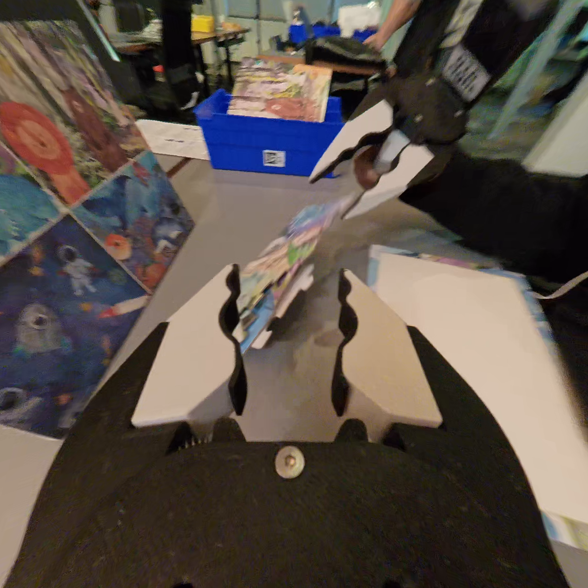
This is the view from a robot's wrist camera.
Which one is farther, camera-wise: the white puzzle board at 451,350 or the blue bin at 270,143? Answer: That's the blue bin.
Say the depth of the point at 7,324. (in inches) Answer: Looks like 6.5 inches.
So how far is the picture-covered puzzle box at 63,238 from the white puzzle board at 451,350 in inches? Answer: That's roughly 15.0 inches.
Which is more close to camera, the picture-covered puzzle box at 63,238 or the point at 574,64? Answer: The picture-covered puzzle box at 63,238, by the look of it.
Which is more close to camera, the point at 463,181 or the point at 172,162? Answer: That's the point at 463,181.
